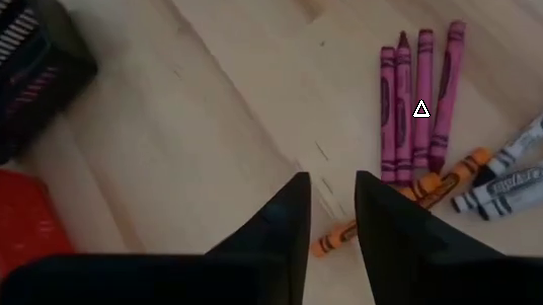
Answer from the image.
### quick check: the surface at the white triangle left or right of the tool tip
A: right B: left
A

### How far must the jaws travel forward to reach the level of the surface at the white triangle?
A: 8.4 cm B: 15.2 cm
A

